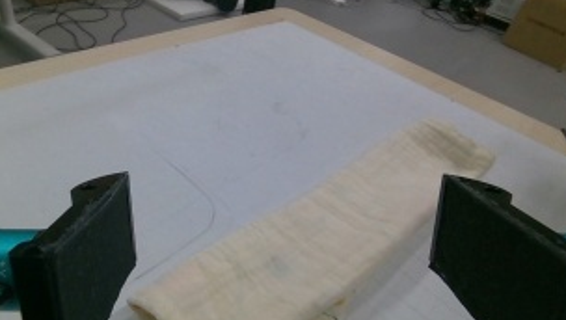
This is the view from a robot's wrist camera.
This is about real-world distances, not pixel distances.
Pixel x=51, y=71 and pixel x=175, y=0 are 212 cm apart.
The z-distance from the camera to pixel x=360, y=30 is 262 cm.
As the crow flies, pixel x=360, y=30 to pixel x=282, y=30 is 221 cm.
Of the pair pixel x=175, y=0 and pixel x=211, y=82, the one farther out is pixel x=175, y=0.
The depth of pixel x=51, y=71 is 37 cm.
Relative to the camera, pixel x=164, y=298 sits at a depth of 18 cm.
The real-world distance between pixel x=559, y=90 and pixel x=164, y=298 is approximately 281 cm.
